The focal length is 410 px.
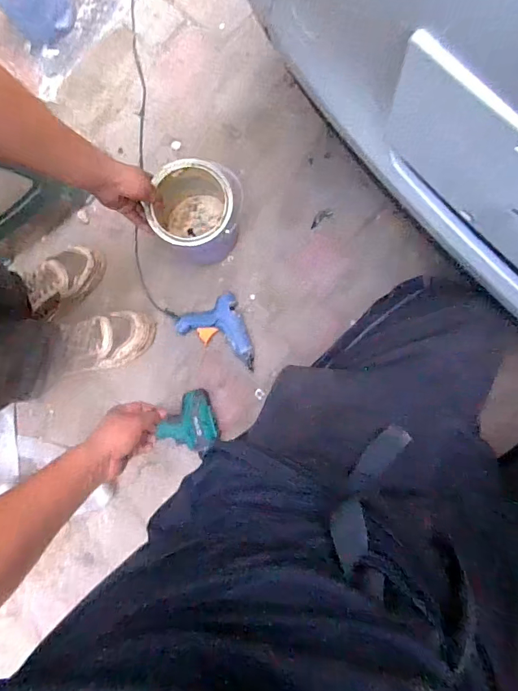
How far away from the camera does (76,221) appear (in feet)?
3.07

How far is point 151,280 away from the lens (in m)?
0.91

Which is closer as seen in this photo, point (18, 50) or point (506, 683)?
point (506, 683)

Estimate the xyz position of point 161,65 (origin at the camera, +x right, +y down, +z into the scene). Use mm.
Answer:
(-222, -643, 914)

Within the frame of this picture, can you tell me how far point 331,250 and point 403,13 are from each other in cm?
47.8

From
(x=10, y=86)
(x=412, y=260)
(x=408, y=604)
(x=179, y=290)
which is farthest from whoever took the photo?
(x=179, y=290)

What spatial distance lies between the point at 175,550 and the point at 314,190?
0.72 m

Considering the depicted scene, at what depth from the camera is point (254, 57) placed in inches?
34.43

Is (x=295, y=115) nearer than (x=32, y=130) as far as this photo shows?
No

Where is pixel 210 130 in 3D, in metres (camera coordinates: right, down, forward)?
(-0.108, -0.480, 0.895)

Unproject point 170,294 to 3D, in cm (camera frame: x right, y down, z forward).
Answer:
(-19.6, -11.4, 90.6)

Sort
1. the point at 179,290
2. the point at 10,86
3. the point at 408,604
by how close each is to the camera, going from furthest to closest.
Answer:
the point at 179,290 > the point at 10,86 > the point at 408,604

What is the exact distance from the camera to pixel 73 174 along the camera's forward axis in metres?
0.60

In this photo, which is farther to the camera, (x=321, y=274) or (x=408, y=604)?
(x=321, y=274)

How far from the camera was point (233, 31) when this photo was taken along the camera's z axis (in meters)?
0.89

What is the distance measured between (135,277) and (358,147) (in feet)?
1.87

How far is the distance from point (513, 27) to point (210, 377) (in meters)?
0.72

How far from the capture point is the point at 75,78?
0.97m

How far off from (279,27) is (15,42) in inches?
33.38

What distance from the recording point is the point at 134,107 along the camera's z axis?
92.9cm

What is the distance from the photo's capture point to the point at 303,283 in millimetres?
865

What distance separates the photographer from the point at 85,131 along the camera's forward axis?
954 millimetres

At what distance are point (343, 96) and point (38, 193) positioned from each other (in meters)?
0.66
